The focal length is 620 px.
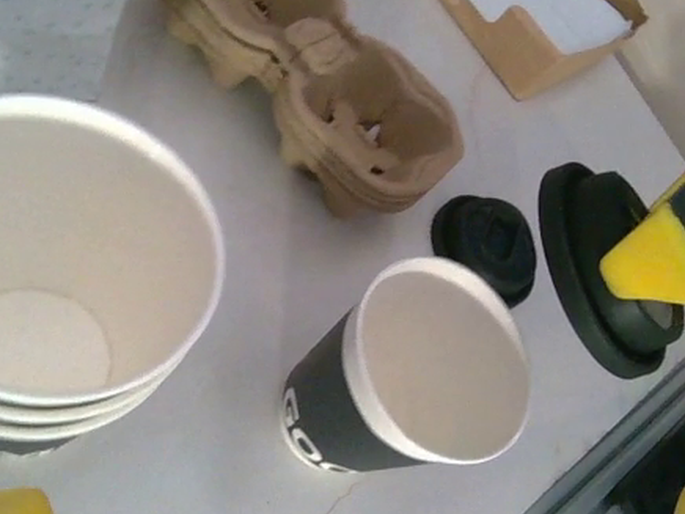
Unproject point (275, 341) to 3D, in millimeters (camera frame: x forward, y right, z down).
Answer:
(337, -36, 47)

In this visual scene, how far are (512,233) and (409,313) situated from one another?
186mm

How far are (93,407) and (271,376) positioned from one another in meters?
0.171

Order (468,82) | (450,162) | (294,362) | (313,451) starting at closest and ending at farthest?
(313,451)
(294,362)
(450,162)
(468,82)

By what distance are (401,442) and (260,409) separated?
0.362 feet

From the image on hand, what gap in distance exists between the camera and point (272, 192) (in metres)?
0.382

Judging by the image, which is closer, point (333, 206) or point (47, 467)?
point (47, 467)

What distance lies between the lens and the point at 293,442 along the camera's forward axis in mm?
306

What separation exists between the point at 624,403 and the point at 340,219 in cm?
25.6

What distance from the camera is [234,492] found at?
11.45 inches

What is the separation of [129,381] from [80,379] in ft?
0.355

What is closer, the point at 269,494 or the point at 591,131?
the point at 269,494

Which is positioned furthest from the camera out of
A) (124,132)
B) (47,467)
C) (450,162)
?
(450,162)

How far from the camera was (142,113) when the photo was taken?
0.363 metres

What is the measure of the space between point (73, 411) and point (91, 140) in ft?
0.266

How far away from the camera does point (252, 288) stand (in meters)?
0.346

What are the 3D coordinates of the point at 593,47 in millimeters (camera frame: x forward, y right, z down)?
(578, 234, -194)

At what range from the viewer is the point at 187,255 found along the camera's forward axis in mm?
194

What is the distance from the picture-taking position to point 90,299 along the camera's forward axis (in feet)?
0.830

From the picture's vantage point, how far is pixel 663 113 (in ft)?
2.347

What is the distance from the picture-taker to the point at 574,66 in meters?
0.583

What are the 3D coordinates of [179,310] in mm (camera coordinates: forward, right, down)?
(194, -51, 17)

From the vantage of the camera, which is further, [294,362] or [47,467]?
[294,362]
